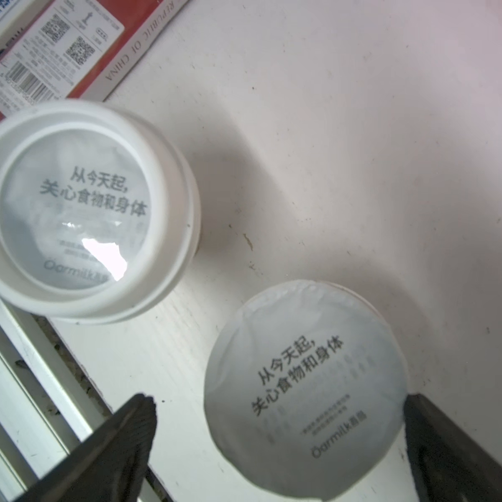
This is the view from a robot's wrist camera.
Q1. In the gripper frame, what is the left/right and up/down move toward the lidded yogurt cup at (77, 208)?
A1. left by 7.0 cm / up by 5.6 cm

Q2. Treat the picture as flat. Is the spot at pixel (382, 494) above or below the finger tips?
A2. below

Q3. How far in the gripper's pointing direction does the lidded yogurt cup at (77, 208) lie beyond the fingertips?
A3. 3.1 cm

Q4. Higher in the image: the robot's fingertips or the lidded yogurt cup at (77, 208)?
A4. the lidded yogurt cup at (77, 208)

